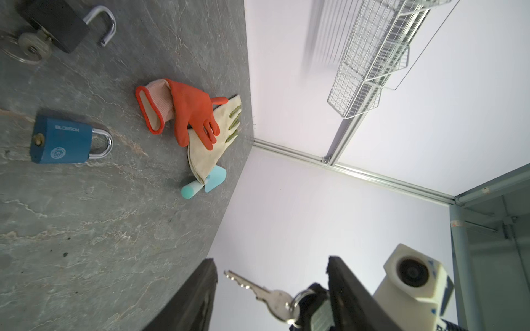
If the red glove got shoved toward the black padlock at (57, 23), would it move to the right from the camera's view?

No.

If I tell someone to run a cable straight from the camera to one object, which needs less cable, the red glove or the black padlock at (57, 23)?

The black padlock.

If the red glove and the black padlock at (57, 23) were swept rightward together in the camera's view, which of the black padlock at (57, 23) or the red glove would be at the back, liable to be bumped from behind?

The black padlock.

Sliding a ruler held flat across the picture from its top edge downward, which of the red glove or the black padlock at (57, 23) does the ruler reach first?

The black padlock.

Measuring sideways from the blue padlock at (64, 140), which edge of the frame, left or right, could a ruler reach only in the longest distance?

Right.

